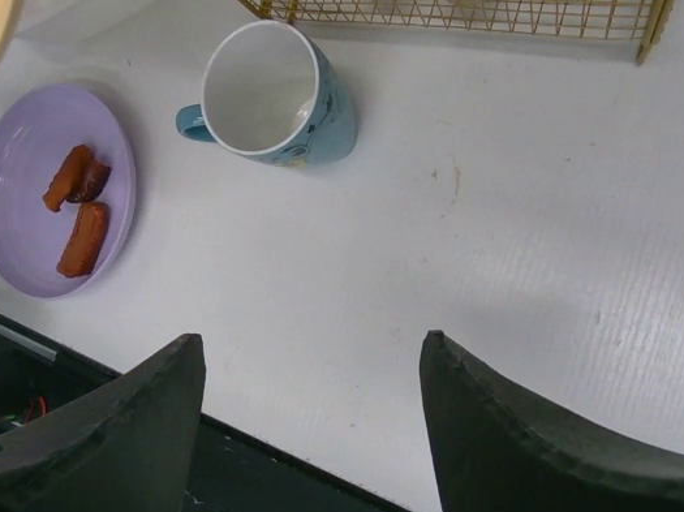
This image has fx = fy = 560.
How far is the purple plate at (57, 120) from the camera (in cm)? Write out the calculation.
Actual span ~ 19.5 cm
Edge pixels: (56, 85), (56, 296)
Span in the image = 296 - 85 = 211 px
Distance from the camera = focal length * actual span / span in the image = 560 * 19.5 / 211 = 51.8 cm
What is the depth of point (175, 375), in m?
0.117
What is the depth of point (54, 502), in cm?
6.3
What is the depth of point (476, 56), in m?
0.385
